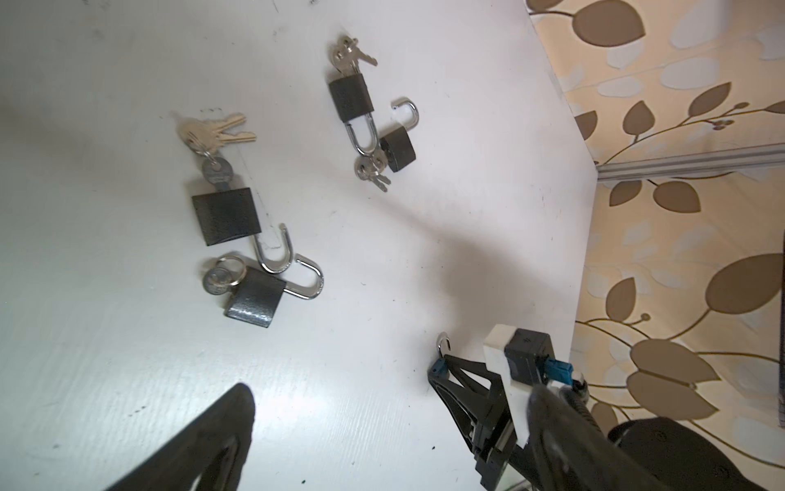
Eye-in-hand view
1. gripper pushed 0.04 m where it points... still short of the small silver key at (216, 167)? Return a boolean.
true
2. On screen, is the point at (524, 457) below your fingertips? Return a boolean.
true
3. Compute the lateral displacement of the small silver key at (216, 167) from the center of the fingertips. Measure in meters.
0.104 to the left
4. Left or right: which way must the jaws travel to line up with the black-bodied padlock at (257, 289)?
left
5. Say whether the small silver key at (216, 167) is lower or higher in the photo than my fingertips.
higher
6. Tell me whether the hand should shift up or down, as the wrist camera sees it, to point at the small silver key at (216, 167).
up
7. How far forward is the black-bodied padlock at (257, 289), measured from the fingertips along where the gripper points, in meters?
0.088
